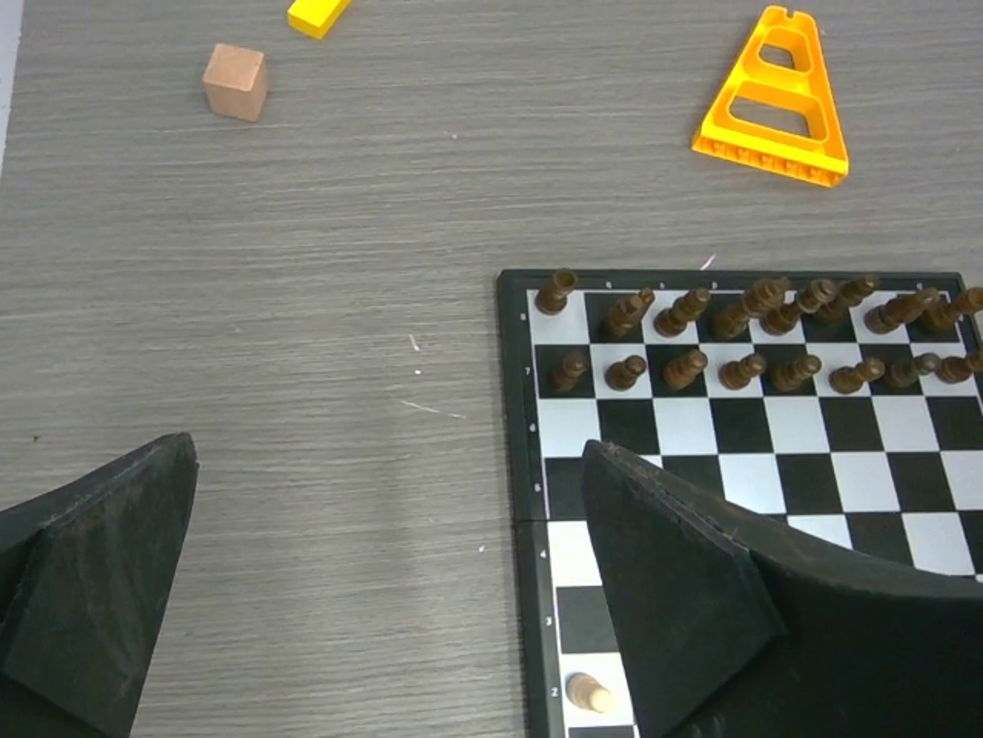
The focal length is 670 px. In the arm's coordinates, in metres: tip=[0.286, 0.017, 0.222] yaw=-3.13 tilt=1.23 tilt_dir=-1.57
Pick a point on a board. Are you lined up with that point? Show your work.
Board: pixel (879, 468)
Where the gripper would land if lowered straight down: (376, 549)
Error right in the picture ≈ 0.271 m
Error up in the picture ≈ 0.040 m
Picture right, in the arm's axes = (cos(yaw), sin(yaw)) = (cos(-3.13), sin(-3.13)) = (-1.000, -0.012)
Picture up, in the arm's axes = (-sin(yaw), cos(yaw)) = (0.012, -1.000)
Move = error right × picture right + error up × picture up = 0.271 × (-1.000, -0.012) + 0.040 × (0.012, -1.000) = (-0.271, -0.043) m
Goal = tip + move = (0.286, 0.017) + (-0.271, -0.043) = (0.015, -0.026) m
Distance to move = √((-0.271)² + (-0.043)²) = 0.274 m
Lined up (within 0.02 m)? 0.274 ≥ 0.02, so no
